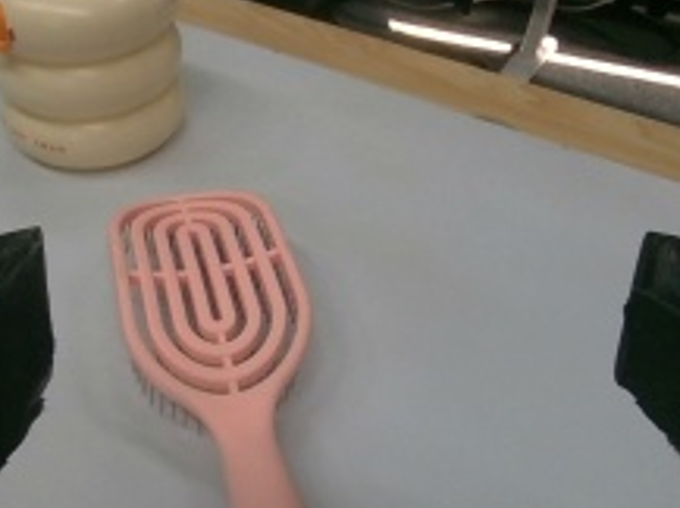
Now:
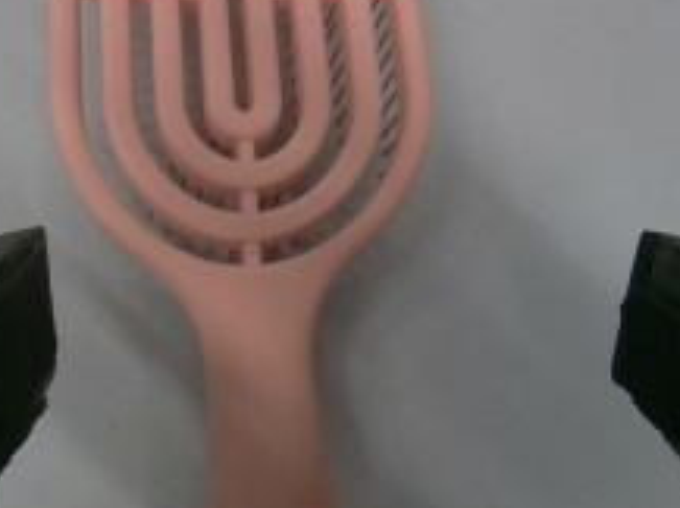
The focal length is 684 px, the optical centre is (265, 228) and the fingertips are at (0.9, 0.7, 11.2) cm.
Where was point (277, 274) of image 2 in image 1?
[249, 395]
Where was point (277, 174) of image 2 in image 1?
[239, 346]
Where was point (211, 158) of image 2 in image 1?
[204, 343]
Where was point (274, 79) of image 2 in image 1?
[230, 305]
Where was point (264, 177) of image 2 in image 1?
[233, 348]
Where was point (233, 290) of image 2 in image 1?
[226, 407]
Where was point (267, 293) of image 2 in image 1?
[246, 406]
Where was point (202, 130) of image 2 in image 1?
[197, 336]
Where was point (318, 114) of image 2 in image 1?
[254, 315]
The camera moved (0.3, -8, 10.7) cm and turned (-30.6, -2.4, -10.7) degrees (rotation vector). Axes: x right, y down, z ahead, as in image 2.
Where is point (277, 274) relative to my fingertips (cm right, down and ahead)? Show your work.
In image 1: (249, 395)
Lens distortion: small
With the camera's turn undone = (249, 395) rotated by (30.6, 2.4, 10.7) degrees = (282, 19)
Shift in y = 19 - 274 = -255 px
Pixels from centre = 19 - 228 = -209 px
Depth = (focal length * move down - pixels from centre * move ahead) / shift = (684 * (-8) - (-209) * 10.7) / (-255) = (-5472 - (-2236.3)) / (-255) = -3235.7 / (-255) = 12.7 cm
Right of the camera = (x - centre x) * depth / focal length = (277 - 265) * 12.7 / 684 = 0.2 cm
Down from the camera = (y - centre y) * depth / focal length = (274 - 228) * 12.7 / 684 = 0.9 cm
Offset = (right, down, depth) - fingertips = (0.2, 0.9, 12.7) - (0.9, 0.7, 11.2) = (-0.7, 0.2, 1.5) cm
Between the fingers? maybe
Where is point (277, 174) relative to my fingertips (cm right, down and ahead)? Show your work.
In image 1: (239, 346)
Lens distortion: small
With the camera's turn undone = (239, 346) rotated by (30.6, 2.4, 10.7) degrees = (281, -34)
Shift in y = -34 - 174 = -208 px
Pixels from centre = -34 - 228 = -262 px
Depth = (focal length * move down - pixels from centre * move ahead) / shift = (684 * (-8) - (-262) * 10.7) / (-208) = (-5472 - (-2803.4)) / (-208) = -2668.6 / (-208) = 12.8 cm
Right of the camera = (x - centre x) * depth / focal length = (277 - 265) * 12.8 / 684 = 0.2 cm
Down from the camera = (y - centre y) * depth / focal length = (174 - 228) * 12.8 / 684 = -1.0 cm
Offset = (right, down, depth) - fingertips = (0.2, -1.0, 12.8) - (0.9, 0.7, 11.2) = (-0.7, -1.7, 1.6) cm
Between the fingers? no
